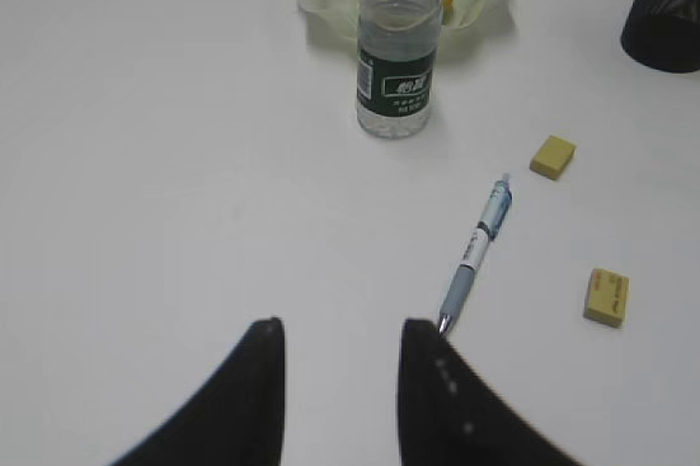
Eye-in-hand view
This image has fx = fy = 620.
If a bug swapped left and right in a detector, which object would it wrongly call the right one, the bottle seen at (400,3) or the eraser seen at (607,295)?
the bottle
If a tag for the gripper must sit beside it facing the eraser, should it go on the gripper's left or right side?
right
